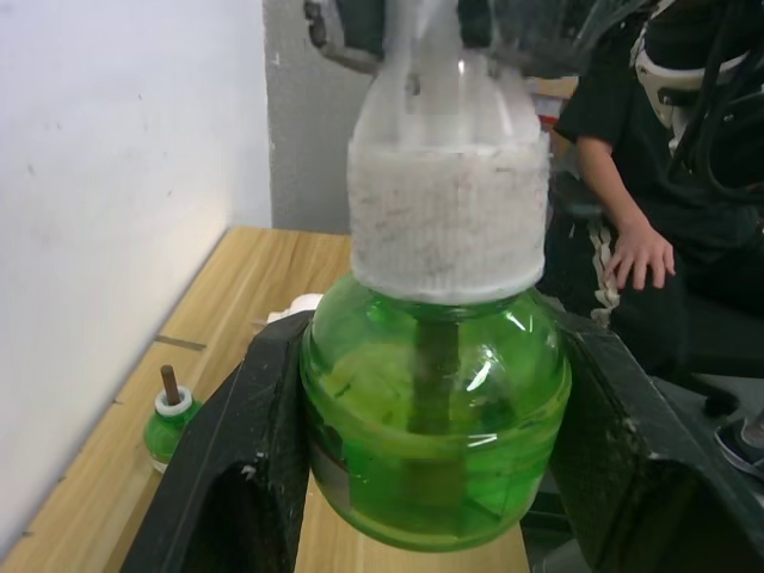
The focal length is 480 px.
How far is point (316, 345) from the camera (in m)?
0.071
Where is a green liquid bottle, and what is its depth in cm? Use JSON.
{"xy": [436, 402], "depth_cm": 6.3}
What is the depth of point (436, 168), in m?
0.055
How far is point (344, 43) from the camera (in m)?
0.056
